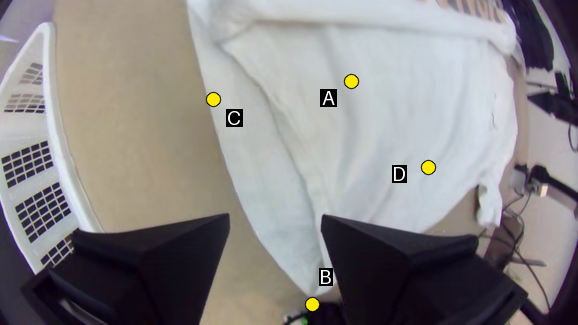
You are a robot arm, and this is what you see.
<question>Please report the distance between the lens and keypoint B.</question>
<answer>Approx. 250 mm</answer>
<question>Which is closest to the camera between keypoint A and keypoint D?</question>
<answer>Keypoint A</answer>
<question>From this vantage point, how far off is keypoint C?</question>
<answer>Approx. 168 mm</answer>
